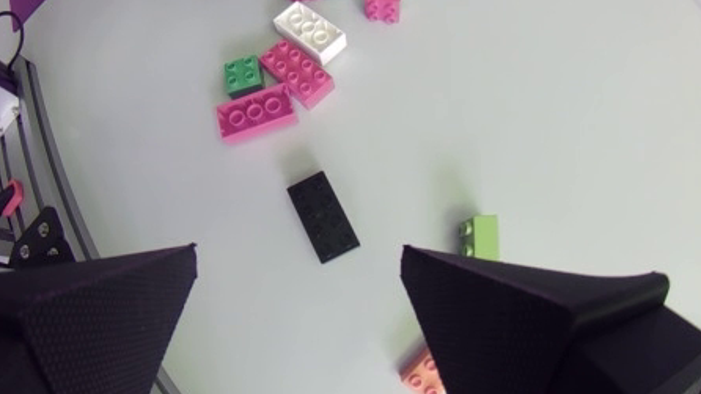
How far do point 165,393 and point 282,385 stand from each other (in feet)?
0.330

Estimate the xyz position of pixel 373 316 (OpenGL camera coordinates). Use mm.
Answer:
(19, -91, -264)

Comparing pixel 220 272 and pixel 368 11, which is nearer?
pixel 220 272

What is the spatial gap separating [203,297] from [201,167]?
0.372ft

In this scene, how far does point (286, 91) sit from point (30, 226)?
0.285m

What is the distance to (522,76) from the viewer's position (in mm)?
294

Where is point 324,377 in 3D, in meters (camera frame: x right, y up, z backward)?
(-0.016, -0.142, -0.256)

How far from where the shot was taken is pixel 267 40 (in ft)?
1.032

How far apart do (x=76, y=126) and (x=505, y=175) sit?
44.2cm

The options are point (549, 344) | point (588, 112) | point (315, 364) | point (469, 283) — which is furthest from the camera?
point (588, 112)

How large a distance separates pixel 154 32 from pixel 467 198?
0.367 meters

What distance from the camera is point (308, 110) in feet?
0.974

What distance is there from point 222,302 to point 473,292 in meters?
0.241

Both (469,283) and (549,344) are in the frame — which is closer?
(549,344)

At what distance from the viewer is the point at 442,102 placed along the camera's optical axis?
0.293m

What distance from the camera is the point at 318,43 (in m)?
0.286

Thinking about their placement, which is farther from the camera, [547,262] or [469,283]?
[547,262]

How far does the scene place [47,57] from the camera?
34.1cm

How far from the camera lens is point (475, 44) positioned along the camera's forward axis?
302 millimetres

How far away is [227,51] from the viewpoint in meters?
0.316

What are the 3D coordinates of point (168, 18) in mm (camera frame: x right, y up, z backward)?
(-203, 203, -332)

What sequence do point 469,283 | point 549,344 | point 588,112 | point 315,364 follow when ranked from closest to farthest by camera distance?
point 549,344 < point 469,283 < point 315,364 < point 588,112

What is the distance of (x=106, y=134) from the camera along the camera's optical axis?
12.08 inches
